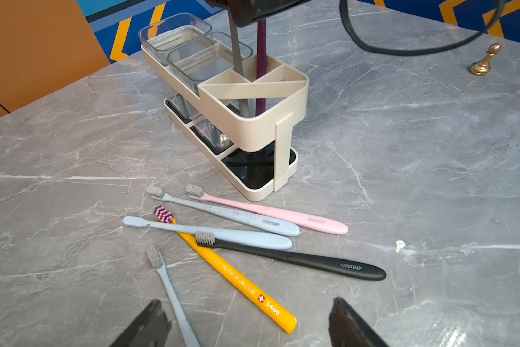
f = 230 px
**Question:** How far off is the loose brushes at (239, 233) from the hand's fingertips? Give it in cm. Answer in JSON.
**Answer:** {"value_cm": 14.6}

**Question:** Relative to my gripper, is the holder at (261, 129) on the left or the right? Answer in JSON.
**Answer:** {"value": "right"}

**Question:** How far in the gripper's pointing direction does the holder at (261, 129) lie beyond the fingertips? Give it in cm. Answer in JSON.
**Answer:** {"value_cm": 12.5}

